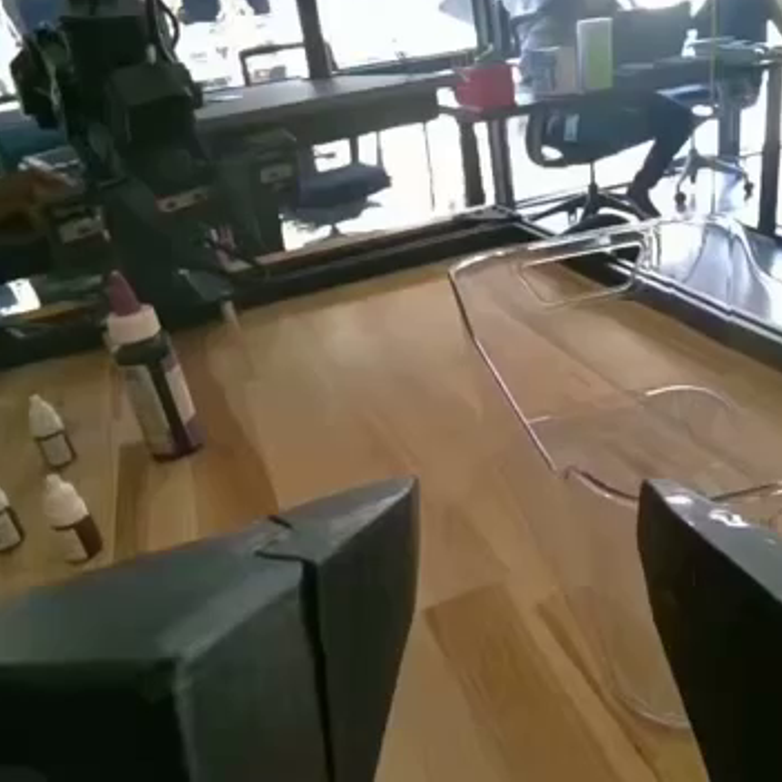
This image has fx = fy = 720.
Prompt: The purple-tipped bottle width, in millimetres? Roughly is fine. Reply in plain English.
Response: 32 mm, roughly.

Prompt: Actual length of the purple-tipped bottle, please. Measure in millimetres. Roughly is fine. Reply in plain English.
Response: Around 118 mm long.

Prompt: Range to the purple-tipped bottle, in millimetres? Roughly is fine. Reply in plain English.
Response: Estimated at 427 mm.

